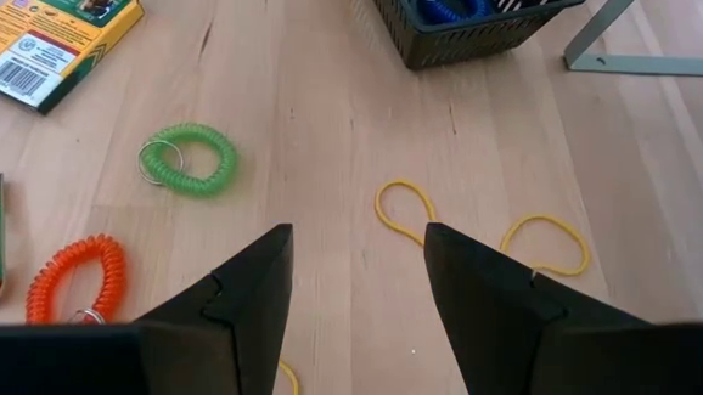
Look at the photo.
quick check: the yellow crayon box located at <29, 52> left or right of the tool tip For the yellow crayon box located at <29, 52>, it's left.
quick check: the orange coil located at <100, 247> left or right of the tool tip For the orange coil located at <100, 247>, it's left.
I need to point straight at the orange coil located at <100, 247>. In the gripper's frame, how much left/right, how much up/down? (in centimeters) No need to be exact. Aligning the claw with the orange coil located at <100, 247> in the gripper's own frame takes 12 cm to the left and 5 cm down.
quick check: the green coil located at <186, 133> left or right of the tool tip For the green coil located at <186, 133>, it's left.
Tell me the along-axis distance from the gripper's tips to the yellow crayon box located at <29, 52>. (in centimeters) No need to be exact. The yellow crayon box located at <29, 52>: 15 cm.
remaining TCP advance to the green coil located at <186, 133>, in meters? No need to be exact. Roughly 0.13 m.
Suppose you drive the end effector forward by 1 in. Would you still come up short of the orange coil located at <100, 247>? yes
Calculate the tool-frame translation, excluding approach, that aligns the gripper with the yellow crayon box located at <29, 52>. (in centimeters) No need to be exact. To center the yellow crayon box located at <29, 52> on the tool axis, the gripper moves 19 cm to the left and 4 cm up.
